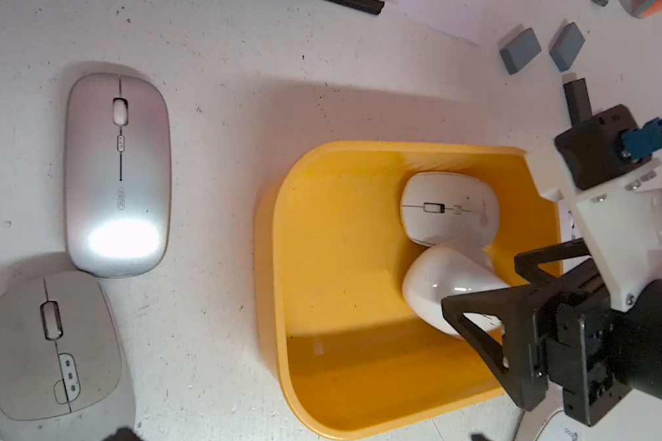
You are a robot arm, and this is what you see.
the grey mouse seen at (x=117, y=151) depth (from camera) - 0.25 m.
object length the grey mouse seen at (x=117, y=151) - 0.11 m.
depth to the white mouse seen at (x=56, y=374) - 0.22 m.
